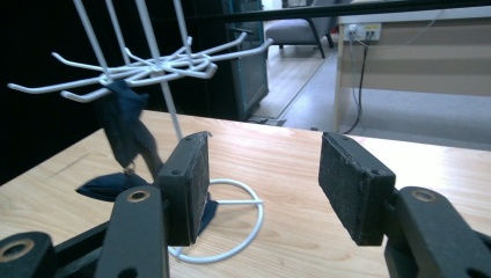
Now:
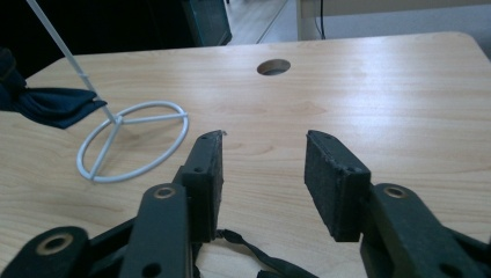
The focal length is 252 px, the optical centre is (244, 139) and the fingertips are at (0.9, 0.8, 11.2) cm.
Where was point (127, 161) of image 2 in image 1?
[207, 241]
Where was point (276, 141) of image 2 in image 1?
[351, 249]
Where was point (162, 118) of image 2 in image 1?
[238, 203]
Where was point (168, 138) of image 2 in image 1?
[244, 223]
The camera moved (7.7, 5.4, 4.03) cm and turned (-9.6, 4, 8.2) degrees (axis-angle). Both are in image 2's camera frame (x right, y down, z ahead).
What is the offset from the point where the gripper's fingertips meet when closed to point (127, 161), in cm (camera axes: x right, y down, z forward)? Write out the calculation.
In image 1: (207, 241)
Lens distortion: small
Corrected for the turn = (207, 241) rotated by (9.6, -4, -8.2) degrees = (203, 201)
Parallax in x = 203 - 127 = 76 px
Pixels from centre = 203 - 244 = -41 px
Depth = (focal length × move right - pixels from centre × move ahead) / parallax = (252 × 7.7 - (-41) × 4.03) / 76 = (1940.4 - (-165.23)) / 76 = 2105.63 / 76 = 27.7 cm
Right of the camera = (x - centre x) × depth / focal length = (127 - 244) × 27.7 / 252 = -12.9 cm
Down from the camera = (y - centre y) × depth / focal length = (161 - 139) × 27.7 / 252 = 2.4 cm
From the fingertips = (right, down, depth) - fingertips = (-12.9, 2.4, 27.7) - (0.9, 0.8, 11.2) = (-13.8, 1.6, 16.5) cm
If I closed now, would that point be between the fingertips? no
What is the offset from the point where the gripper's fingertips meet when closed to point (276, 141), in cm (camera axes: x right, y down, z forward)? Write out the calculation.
In image 1: (351, 249)
Lens distortion: small
Corrected for the turn = (351, 249) rotated by (9.6, -4, -8.2) degrees = (337, 186)
Parallax in x = 337 - 276 = 61 px
Pixels from centre = 337 - 244 = 93 px
Depth = (focal length × move right - pixels from centre × move ahead) / parallax = (252 × 7.7 - 93 × 4.03) / 61 = (1940.4 - 374.79) / 61 = 1565.61 / 61 = 25.7 cm
Right of the camera = (x - centre x) × depth / focal length = (276 - 244) × 25.7 / 252 = 3.3 cm
Down from the camera = (y - centre y) × depth / focal length = (141 - 139) × 25.7 / 252 = 0.2 cm
From the fingertips = (right, down, depth) - fingertips = (3.3, 0.2, 25.7) - (0.9, 0.8, 11.2) = (2.4, -0.6, 14.5) cm
If I closed now, would that point be between the fingertips? no
